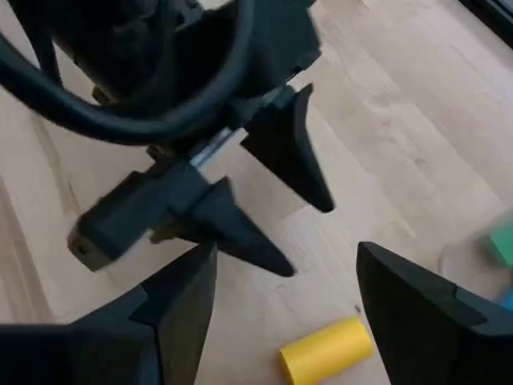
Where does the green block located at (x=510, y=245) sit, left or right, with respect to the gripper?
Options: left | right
right
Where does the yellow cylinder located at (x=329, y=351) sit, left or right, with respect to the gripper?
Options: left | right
right
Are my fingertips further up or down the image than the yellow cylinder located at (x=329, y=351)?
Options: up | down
up
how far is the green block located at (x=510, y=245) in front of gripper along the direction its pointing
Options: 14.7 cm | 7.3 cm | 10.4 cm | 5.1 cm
14.7 cm
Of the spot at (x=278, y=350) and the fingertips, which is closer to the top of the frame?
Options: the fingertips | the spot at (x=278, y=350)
the fingertips
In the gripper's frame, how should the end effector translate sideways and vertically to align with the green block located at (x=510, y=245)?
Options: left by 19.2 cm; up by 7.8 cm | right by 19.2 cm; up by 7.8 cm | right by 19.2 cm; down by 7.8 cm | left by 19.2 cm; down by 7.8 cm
right by 19.2 cm; down by 7.8 cm
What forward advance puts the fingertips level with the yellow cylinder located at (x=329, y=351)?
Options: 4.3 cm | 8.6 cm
8.6 cm
